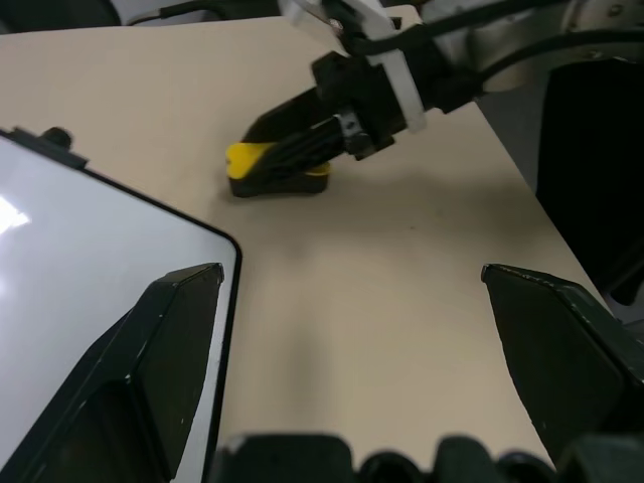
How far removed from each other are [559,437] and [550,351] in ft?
0.050

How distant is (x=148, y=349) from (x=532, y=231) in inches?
11.34

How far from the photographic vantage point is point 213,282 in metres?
0.100

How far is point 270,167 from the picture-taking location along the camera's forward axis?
0.246m

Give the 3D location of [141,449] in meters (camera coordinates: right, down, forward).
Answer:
(-0.030, 0.034, 0.065)

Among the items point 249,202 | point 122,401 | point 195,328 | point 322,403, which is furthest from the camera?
point 249,202

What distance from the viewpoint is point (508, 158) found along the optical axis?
0.341 meters

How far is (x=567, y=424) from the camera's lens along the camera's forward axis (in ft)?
0.230

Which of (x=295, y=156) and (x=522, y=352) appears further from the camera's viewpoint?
(x=295, y=156)

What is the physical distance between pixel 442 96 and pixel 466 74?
0.017 metres

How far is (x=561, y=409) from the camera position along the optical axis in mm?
72

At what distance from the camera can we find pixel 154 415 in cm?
6.3

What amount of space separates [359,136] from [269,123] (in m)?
0.062

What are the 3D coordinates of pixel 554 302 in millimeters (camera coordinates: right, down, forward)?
(43, 11, 73)

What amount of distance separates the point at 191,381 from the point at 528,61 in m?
0.228

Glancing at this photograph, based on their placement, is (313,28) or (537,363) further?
(313,28)

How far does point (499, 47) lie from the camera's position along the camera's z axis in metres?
0.210

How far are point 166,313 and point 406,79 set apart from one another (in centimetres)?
20.1

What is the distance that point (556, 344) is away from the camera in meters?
0.072

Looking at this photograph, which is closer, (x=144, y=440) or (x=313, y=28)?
(x=144, y=440)

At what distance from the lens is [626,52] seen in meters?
0.208

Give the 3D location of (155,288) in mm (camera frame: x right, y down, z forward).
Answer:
(-32, 9, 76)

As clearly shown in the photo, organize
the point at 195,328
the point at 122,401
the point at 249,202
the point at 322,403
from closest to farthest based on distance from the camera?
the point at 122,401 → the point at 195,328 → the point at 322,403 → the point at 249,202
